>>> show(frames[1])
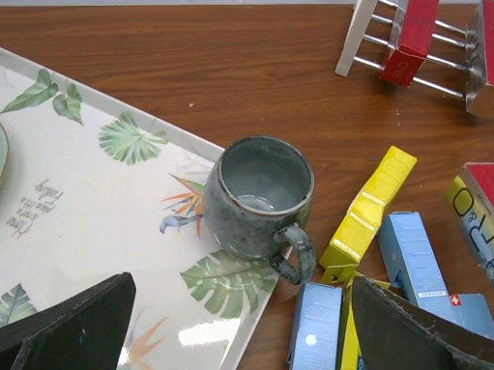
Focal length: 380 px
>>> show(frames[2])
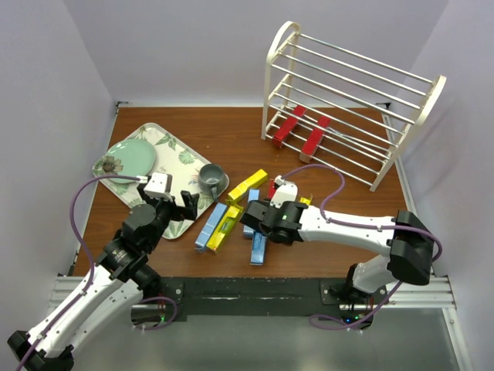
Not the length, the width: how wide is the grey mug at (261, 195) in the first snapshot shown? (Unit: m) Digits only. 0.09
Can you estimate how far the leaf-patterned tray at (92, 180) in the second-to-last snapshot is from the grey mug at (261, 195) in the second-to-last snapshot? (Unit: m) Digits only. 0.17
